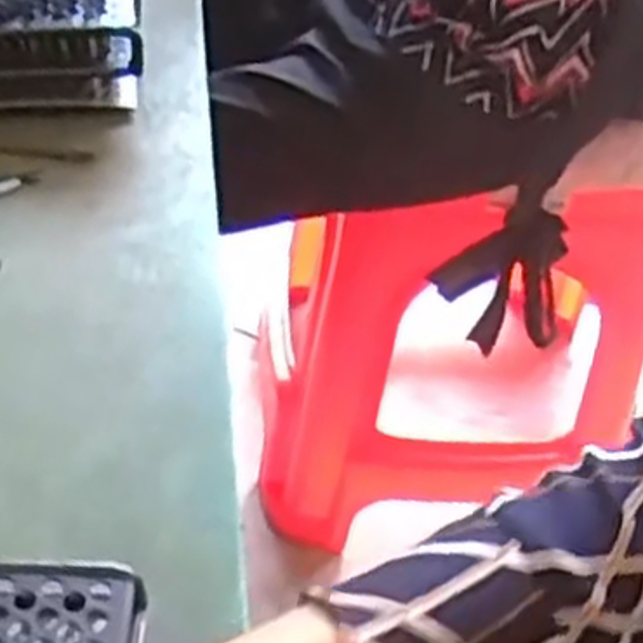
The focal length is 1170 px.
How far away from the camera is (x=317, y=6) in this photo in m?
0.98

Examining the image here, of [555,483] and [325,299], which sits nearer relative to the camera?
[555,483]

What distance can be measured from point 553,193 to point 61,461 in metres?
0.56

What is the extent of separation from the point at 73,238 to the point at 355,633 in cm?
40.9

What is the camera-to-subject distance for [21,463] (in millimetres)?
566

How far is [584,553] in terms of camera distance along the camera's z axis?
1.181 ft

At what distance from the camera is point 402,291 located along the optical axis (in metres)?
1.06

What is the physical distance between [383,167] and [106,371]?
15.15 inches

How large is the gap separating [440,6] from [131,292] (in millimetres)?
381

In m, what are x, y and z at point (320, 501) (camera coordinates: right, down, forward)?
(-0.001, 0.196, 1.303)

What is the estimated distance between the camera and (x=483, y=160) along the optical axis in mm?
935

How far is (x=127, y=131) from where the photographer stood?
0.76m

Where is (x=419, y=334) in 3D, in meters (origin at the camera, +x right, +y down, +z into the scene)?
(0.127, 0.016, 1.520)

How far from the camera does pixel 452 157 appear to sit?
3.036 feet

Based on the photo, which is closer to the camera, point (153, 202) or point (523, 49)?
point (153, 202)

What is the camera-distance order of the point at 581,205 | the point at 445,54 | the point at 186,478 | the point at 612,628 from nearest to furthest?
the point at 612,628 → the point at 186,478 → the point at 445,54 → the point at 581,205

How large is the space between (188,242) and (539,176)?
38.8cm

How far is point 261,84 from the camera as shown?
3.053 ft

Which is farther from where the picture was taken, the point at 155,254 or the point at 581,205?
the point at 581,205

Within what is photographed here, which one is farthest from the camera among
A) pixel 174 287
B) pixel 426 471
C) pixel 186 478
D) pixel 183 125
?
pixel 426 471

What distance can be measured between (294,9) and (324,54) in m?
0.12

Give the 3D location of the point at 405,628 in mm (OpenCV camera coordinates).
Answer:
(24, 87, 339)

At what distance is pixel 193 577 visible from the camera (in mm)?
528
